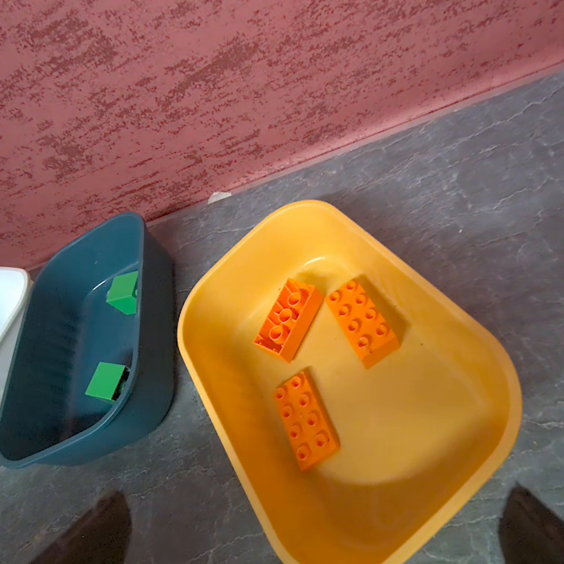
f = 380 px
- Moving the shallow yellow plastic tub at (424, 414) away from the photo's centre by pulling: which side is the puller on, left or right?
- right
- Suppose a half-photo thumbnail must exclude the part of the shallow yellow plastic tub at (424, 414). Which half, left or right, should it show?
- left
